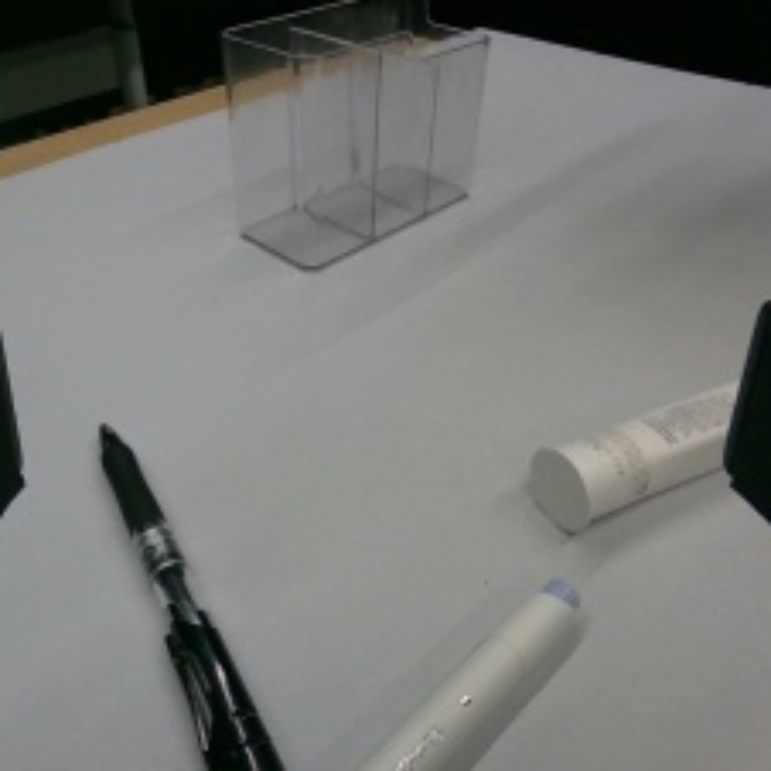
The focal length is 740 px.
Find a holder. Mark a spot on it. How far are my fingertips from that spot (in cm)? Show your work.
Where the fingertips would meet: pixel (384, 404), depth ≈ 11.2 cm
Holder: pixel (356, 80), depth ≈ 33.1 cm
Ahead = object depth - fingertip depth = 33.1 - 11.2 = 21.9 cm
Right of the fingertips ≈ 0.8 cm
Down from the fingertips ≈ -13.2 cm
Distance = √(ahead² + right² + down²) = √(21.9² + 0.8² + (-13.2)²) = 25.6 cm
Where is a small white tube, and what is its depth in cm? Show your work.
Position in the image: (595, 472)
Edges: (628, 422), (652, 493)
Size in the image = √((652 - 628)² + (493 - 422)²) = 75 px
Physical size ≈ 2.3 cm
Distance from the camera = focal length × physical size / size in the image = 740 × 2.3 / 75 = 22.7 cm
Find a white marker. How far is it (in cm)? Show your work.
Position in the image: (486, 694)
Edges: (455, 669), (510, 721)
Size in the image = √((510 - 455)² + (721 - 669)²) = 76 px
Physical size ≈ 1.8 cm
Distance from the camera = focal length × physical size / size in the image = 740 × 1.8 / 76 = 17.5 cm
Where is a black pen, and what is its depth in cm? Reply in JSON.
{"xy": [233, 738], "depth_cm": 17.6}
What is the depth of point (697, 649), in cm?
19.6
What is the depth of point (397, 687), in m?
0.19
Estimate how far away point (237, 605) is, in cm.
21.4
